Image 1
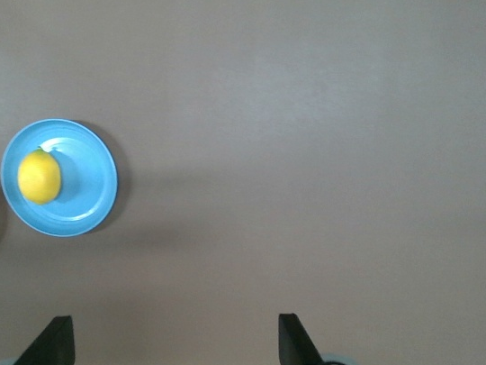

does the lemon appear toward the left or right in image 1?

Left

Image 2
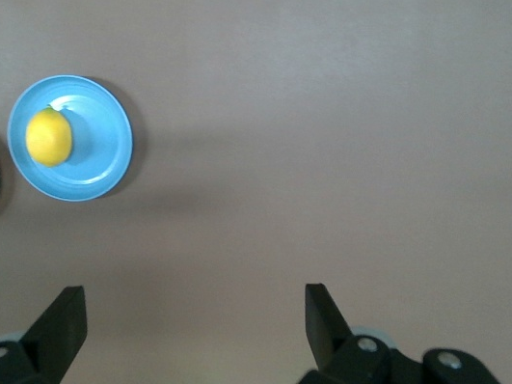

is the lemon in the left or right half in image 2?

Left

